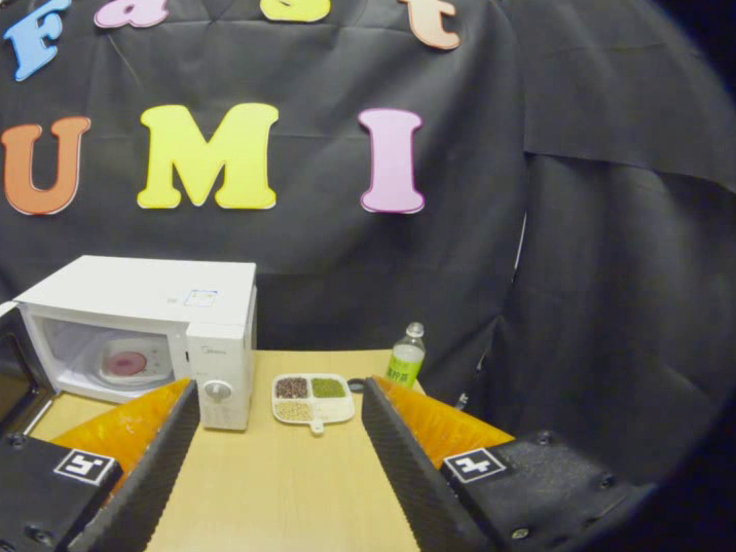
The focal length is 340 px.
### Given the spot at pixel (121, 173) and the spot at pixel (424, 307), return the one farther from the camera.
the spot at pixel (424, 307)

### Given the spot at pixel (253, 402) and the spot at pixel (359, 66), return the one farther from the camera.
the spot at pixel (359, 66)

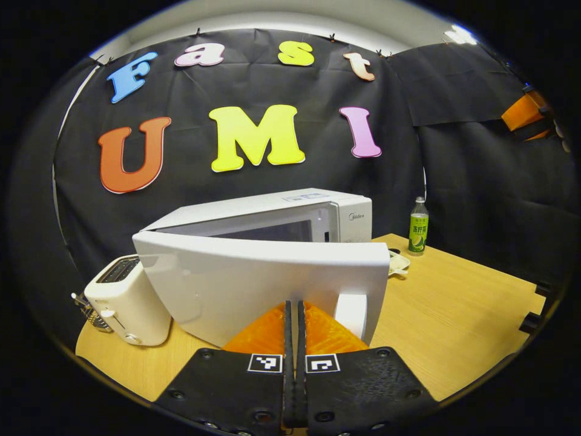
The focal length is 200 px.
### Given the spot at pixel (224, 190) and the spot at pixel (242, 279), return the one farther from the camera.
the spot at pixel (224, 190)

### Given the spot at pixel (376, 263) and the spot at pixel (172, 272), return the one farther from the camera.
the spot at pixel (172, 272)

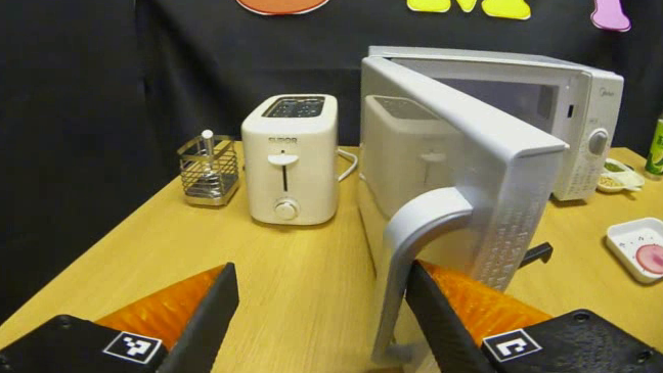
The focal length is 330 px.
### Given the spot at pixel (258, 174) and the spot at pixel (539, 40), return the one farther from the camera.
the spot at pixel (539, 40)

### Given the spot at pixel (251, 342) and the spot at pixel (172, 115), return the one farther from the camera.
the spot at pixel (172, 115)

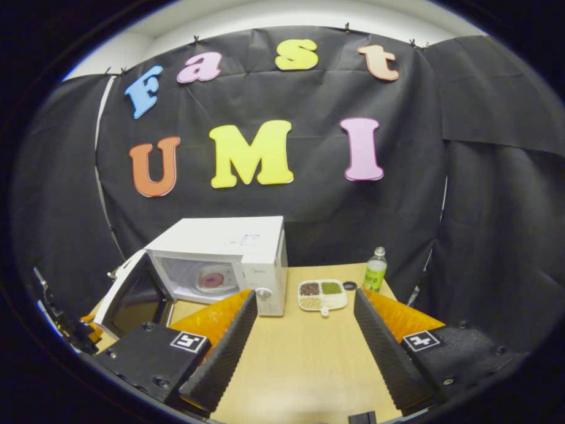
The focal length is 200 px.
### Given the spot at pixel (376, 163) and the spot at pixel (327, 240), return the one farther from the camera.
the spot at pixel (327, 240)

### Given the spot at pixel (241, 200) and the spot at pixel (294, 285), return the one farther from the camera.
the spot at pixel (241, 200)

